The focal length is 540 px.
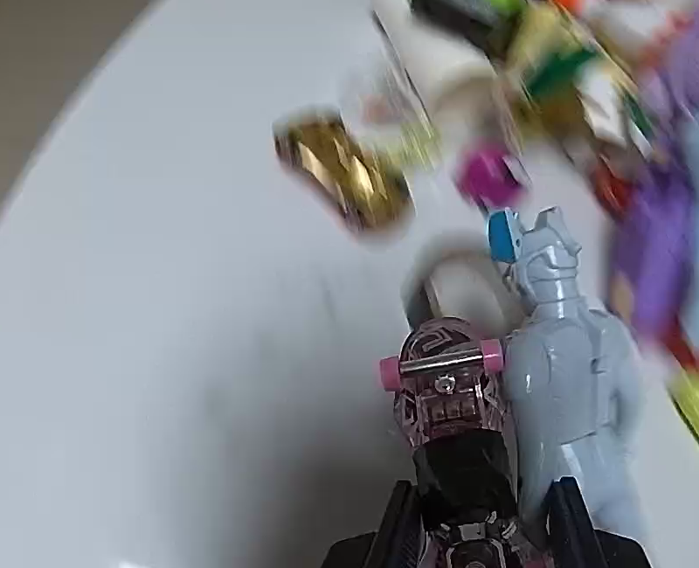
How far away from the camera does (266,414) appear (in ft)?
0.611

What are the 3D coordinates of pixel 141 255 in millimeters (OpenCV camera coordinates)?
(-86, -14, 208)

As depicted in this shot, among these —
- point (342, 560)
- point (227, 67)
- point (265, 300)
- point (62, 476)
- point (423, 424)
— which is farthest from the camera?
point (227, 67)

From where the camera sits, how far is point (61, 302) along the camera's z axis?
19.3 cm

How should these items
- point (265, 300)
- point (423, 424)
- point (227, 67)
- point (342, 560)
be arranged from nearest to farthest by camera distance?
point (342, 560) < point (423, 424) < point (265, 300) < point (227, 67)

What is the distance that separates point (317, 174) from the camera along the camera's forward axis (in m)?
0.227

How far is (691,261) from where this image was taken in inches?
7.87

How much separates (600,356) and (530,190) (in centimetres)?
15.2

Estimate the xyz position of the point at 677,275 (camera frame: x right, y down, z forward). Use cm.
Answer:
(14.2, -0.8, 20.5)

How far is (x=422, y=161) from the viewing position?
249mm

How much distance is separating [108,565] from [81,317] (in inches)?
3.55

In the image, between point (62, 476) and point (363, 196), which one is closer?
point (62, 476)

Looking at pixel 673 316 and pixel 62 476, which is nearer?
pixel 62 476

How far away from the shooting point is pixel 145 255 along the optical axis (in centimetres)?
20.8

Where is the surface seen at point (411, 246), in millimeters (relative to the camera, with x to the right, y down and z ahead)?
(27, -16, 233)

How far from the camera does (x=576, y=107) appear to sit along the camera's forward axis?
0.752 ft

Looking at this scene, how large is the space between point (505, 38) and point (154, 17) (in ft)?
0.672

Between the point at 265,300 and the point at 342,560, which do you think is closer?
the point at 342,560

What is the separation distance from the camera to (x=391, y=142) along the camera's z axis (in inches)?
9.67

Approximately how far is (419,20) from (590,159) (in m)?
0.116

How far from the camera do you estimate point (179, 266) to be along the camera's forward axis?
0.209 m

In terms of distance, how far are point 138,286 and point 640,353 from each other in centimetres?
22.6

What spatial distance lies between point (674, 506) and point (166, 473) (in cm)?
21.2
